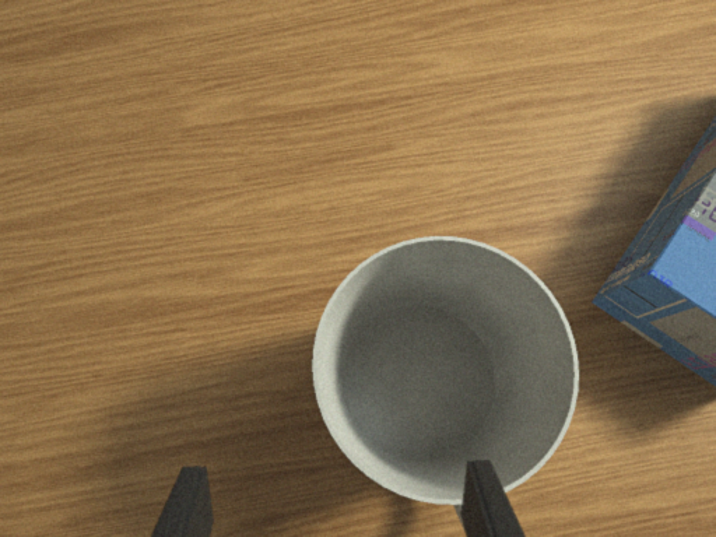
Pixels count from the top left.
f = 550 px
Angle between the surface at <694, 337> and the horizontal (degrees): 90
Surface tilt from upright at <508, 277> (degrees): 1
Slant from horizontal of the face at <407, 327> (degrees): 0
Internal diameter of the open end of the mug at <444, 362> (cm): 8.7
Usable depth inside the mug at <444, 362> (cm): 10.7
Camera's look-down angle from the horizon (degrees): 75
